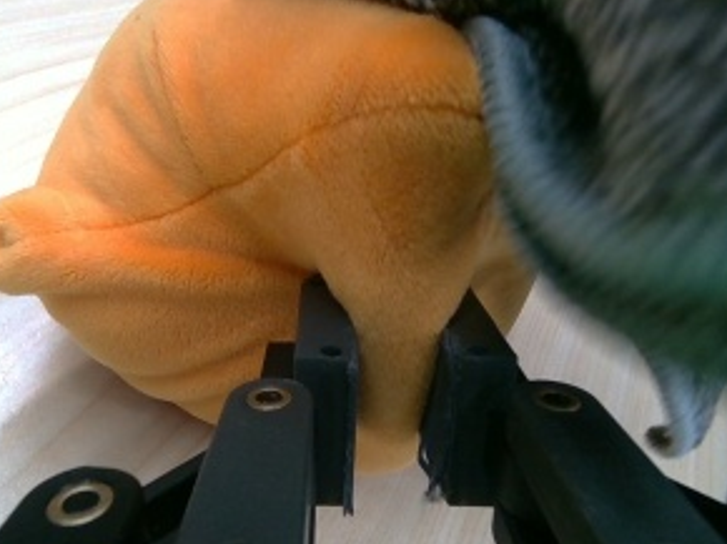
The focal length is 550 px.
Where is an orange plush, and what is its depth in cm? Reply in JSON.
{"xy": [269, 156], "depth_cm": 8.1}
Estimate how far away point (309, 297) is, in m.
0.092
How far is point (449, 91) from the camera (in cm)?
6.9
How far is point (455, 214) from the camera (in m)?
0.077
